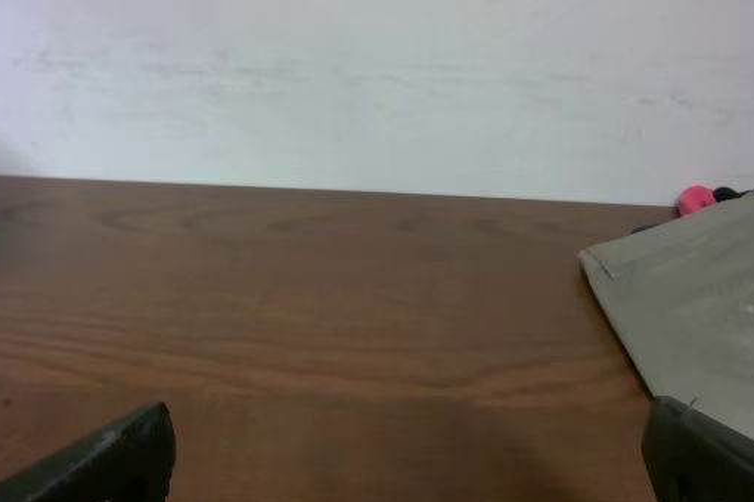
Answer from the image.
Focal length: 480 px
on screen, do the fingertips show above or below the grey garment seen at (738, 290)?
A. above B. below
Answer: B. below
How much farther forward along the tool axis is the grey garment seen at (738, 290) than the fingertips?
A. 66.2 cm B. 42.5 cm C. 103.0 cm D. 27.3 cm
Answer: D. 27.3 cm
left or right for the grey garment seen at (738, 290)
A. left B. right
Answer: B. right
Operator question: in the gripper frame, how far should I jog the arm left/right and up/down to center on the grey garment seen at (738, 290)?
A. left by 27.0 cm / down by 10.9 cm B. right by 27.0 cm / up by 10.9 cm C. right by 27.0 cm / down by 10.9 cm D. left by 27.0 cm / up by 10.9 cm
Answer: C. right by 27.0 cm / down by 10.9 cm
